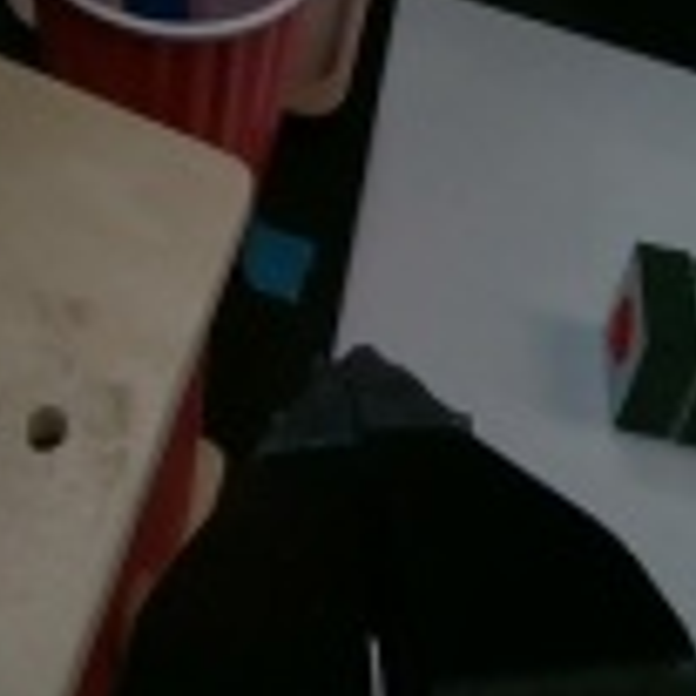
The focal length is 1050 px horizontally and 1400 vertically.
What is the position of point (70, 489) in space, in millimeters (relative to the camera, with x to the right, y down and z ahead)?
(-53, 20, 201)

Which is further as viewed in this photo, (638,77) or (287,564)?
(638,77)

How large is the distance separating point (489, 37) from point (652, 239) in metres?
0.110

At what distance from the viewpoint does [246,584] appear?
90 mm

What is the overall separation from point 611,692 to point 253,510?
0.039 metres

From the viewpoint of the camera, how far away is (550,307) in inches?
16.45

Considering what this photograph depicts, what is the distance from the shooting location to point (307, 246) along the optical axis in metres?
0.411

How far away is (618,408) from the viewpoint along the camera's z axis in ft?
1.283

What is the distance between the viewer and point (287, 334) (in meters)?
0.390

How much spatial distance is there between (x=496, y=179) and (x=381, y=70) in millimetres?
66

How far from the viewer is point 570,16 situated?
1.685 feet

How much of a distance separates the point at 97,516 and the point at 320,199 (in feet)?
0.785

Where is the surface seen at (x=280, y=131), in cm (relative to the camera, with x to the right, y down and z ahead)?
(-2.9, -6.9, 44.0)

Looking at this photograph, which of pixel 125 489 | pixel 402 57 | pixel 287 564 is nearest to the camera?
pixel 287 564

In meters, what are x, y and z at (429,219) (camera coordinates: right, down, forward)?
(0.033, -0.040, 0.430)

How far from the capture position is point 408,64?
47.4cm

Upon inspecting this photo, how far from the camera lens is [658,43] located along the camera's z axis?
0.515 meters

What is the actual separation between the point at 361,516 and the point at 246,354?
28.4 centimetres

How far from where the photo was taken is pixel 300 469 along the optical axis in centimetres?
11.0

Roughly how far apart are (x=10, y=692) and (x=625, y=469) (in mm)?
261

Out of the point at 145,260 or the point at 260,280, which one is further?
the point at 260,280

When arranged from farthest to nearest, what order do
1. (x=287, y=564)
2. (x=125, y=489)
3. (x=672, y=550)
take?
(x=672, y=550)
(x=125, y=489)
(x=287, y=564)

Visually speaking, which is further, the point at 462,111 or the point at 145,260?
the point at 462,111
